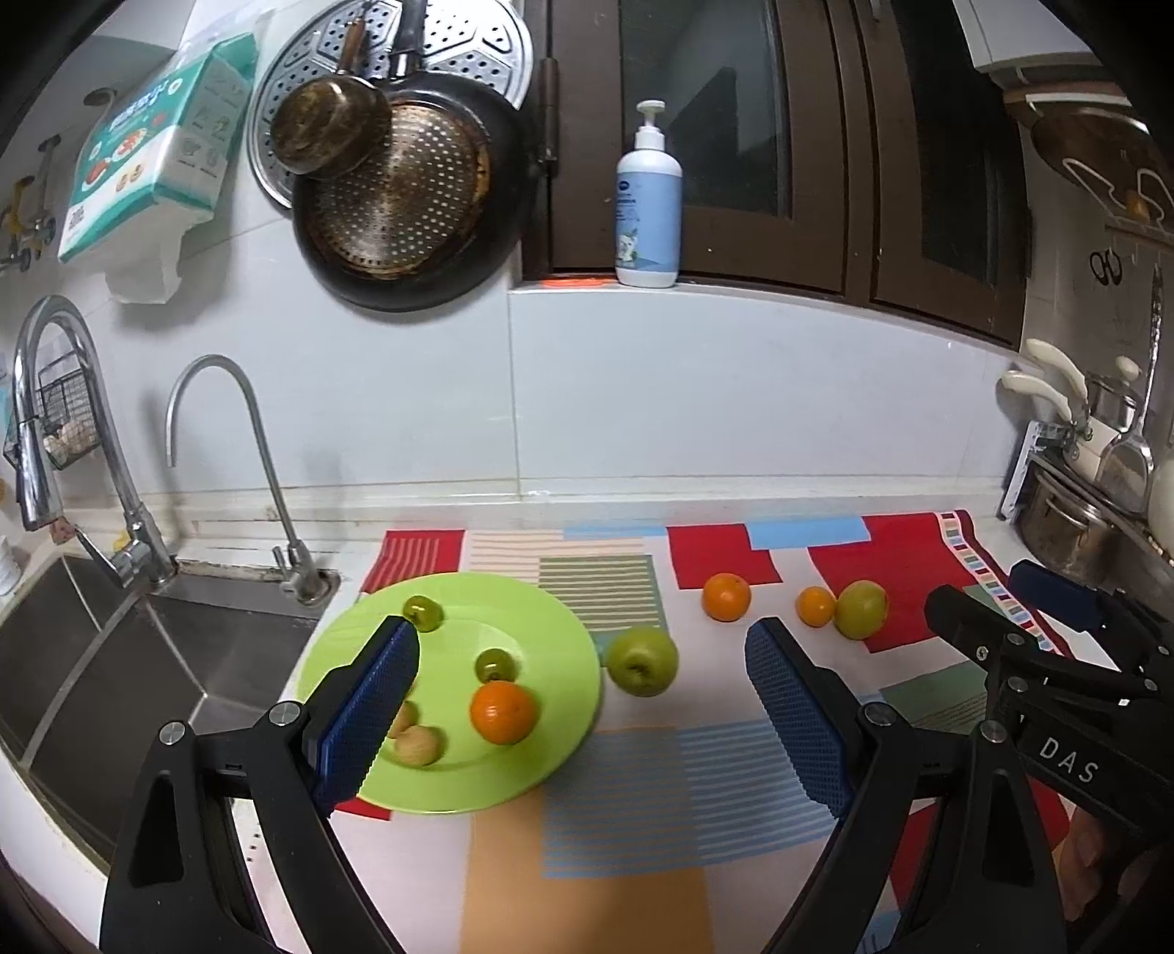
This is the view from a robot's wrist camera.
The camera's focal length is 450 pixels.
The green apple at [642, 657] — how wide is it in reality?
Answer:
roughly 2 inches
